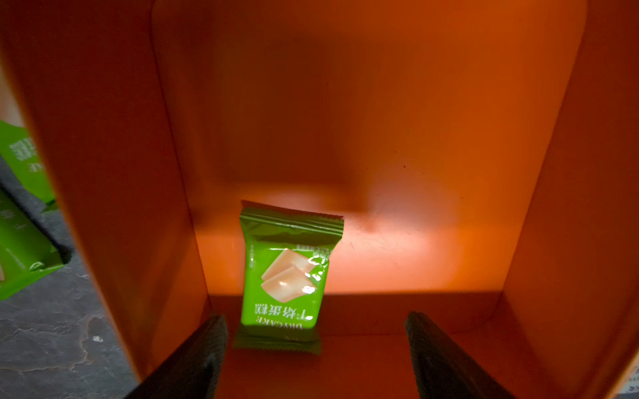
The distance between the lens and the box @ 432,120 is 0.11 metres.
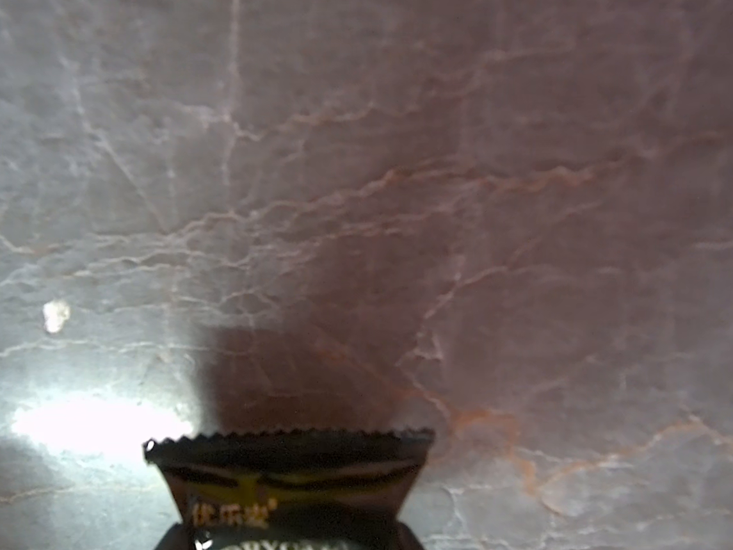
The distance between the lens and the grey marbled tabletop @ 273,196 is 0.08 metres.
